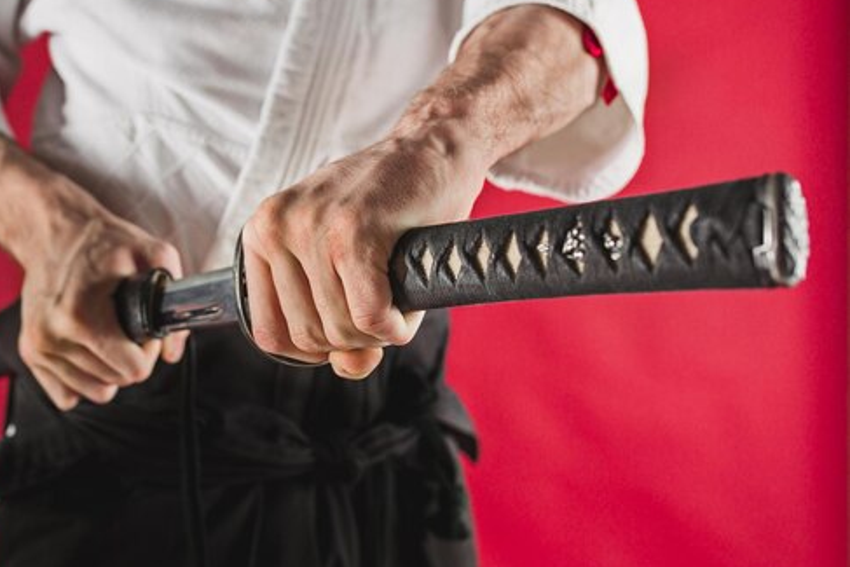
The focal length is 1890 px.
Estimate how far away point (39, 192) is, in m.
1.148
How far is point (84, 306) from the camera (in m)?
1.082
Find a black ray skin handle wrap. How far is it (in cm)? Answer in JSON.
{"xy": [613, 246], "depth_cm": 77.7}
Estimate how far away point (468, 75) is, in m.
1.010
